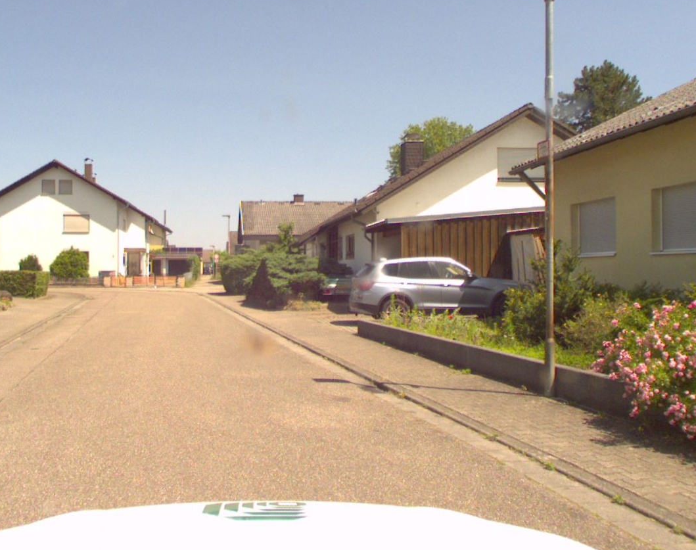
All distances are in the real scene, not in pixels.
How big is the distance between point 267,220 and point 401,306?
40043mm

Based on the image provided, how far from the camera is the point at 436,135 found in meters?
76.3

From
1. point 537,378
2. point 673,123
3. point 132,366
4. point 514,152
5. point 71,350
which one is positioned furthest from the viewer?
point 514,152

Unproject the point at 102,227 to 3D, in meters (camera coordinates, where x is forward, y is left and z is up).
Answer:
(46.23, 19.02, 3.61)

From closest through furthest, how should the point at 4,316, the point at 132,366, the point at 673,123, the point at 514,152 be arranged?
the point at 132,366 < the point at 673,123 < the point at 4,316 < the point at 514,152

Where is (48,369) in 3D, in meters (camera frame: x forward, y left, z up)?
(9.07, 4.57, -1.43)

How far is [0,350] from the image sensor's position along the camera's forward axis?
37.1 ft

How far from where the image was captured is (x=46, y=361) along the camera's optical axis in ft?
32.3

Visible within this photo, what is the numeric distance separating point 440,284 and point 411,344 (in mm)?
4854

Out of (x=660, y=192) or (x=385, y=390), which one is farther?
(x=660, y=192)

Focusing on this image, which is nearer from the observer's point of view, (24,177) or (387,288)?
(387,288)

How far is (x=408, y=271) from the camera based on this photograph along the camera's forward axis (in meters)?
16.3

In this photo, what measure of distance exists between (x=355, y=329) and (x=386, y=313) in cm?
107

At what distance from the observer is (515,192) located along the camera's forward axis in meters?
23.6

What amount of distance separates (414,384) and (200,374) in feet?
9.71

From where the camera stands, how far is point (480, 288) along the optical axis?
1644 cm

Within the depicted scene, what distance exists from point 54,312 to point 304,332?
1091 cm

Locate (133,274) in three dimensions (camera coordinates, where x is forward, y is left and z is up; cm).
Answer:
(5174, 1848, 5)

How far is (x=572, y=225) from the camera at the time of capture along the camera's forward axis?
52.0 feet

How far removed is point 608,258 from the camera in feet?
47.5

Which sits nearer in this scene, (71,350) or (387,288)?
(71,350)

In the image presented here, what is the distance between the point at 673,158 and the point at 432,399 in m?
7.64

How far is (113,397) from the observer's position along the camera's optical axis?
7141mm
